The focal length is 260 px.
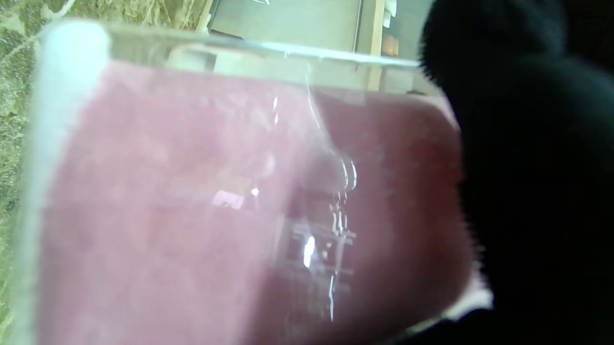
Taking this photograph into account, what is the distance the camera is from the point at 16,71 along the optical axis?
19.1 centimetres

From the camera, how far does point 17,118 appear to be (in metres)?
0.202

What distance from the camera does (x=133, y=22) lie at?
31.6 centimetres

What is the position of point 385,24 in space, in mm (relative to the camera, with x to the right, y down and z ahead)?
(253, -425, 752)

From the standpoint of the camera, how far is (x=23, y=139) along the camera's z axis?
0.211 m

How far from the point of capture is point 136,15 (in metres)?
0.321

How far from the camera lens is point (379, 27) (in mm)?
732

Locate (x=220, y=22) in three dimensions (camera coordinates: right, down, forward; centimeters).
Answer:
(-21.2, -40.6, 71.2)

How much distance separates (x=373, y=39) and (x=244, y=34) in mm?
355

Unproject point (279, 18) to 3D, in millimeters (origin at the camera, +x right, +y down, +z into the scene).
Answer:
(-52, -429, 735)

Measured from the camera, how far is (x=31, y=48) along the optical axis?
19.7cm

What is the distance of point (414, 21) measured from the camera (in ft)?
2.542

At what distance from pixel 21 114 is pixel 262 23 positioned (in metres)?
0.650

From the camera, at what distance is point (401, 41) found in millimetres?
746
